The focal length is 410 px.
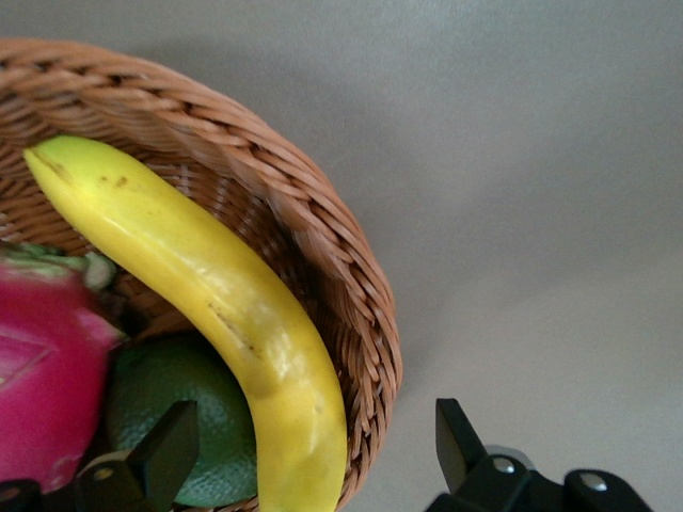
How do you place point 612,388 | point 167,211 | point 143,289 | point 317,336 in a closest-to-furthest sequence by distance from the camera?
point 167,211
point 317,336
point 143,289
point 612,388

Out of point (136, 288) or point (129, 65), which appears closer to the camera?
point (129, 65)

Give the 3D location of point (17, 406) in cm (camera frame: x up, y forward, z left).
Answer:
(-5.3, 14.6, 11.6)

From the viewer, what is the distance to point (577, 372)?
9.79 inches

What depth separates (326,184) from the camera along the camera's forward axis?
14.3 centimetres

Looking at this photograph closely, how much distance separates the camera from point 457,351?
0.793 ft

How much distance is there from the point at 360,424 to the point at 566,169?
0.535ft

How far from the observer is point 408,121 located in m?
0.203

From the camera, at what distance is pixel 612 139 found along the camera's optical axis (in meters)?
0.208

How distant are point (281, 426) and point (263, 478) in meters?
0.028

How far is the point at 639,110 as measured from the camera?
0.671 feet

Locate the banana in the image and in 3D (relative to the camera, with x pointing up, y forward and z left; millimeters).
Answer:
(213,288), at (-11, 149, 47)

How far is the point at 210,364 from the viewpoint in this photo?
0.580 feet

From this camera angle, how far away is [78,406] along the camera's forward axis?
16.2 cm

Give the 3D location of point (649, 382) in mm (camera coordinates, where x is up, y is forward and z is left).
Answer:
(-77, 253, -189)

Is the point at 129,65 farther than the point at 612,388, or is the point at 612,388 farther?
the point at 612,388

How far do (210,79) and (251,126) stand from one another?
8.0 centimetres

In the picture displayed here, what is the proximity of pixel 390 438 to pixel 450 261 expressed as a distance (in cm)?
12.1
